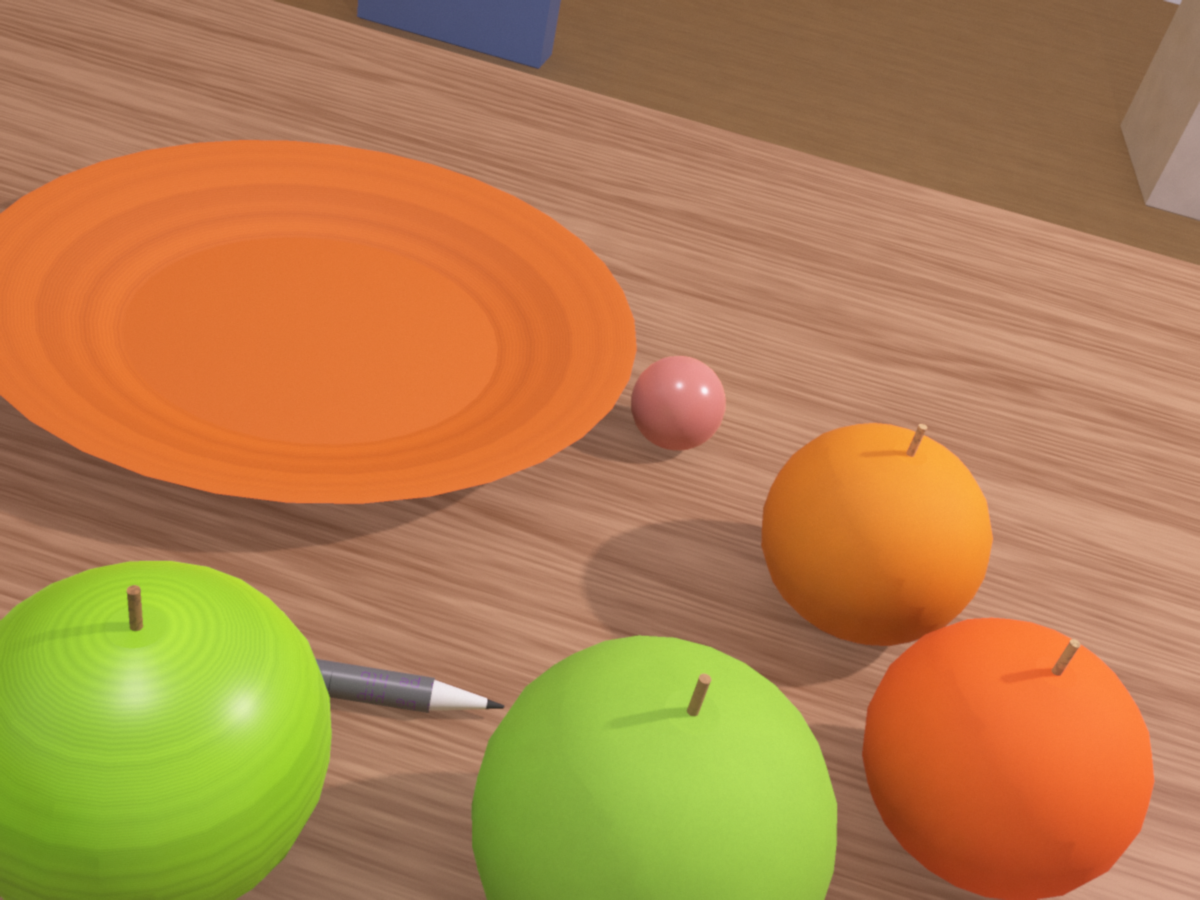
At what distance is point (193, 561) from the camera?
1.109 feet

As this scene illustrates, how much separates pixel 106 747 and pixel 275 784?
0.109ft

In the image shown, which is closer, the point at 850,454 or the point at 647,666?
the point at 647,666

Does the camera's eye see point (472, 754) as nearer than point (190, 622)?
No

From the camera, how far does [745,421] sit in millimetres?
446

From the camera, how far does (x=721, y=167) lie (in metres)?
0.624

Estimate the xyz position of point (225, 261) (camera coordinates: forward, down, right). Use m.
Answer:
(0.455, -0.073, -0.145)

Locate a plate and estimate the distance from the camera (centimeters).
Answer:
[304, 322], 43.4 centimeters

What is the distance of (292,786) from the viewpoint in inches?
9.22

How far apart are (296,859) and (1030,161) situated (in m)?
2.697

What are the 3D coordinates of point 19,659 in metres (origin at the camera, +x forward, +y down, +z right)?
(0.222, 0.040, -0.110)

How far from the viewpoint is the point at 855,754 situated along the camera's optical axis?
1.081 feet

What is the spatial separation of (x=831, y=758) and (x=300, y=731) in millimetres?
156

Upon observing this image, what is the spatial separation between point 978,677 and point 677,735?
0.088 m

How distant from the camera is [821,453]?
1.128ft

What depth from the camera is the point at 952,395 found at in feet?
1.605

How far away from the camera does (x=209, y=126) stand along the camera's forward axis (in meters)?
0.549

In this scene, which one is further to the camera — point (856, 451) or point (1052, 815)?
point (856, 451)
